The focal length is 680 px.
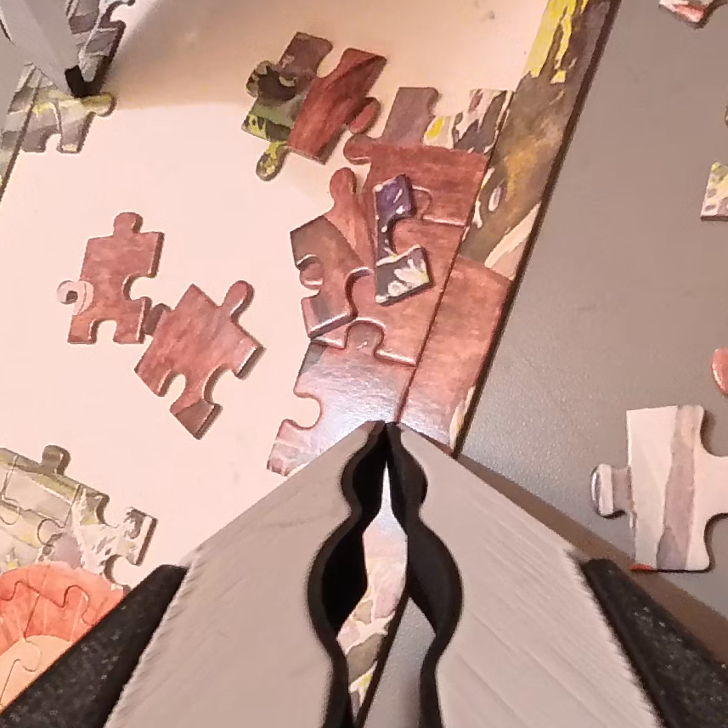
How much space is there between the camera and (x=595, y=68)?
165mm

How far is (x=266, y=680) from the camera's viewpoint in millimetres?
73

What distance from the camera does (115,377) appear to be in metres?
0.210

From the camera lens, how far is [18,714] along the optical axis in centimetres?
6.9

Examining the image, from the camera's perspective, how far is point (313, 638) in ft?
0.256

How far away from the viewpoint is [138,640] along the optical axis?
0.079 metres

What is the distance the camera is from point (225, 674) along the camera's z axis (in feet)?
0.242

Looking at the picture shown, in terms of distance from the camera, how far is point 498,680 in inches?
2.81

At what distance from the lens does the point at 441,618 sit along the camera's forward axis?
0.100 m
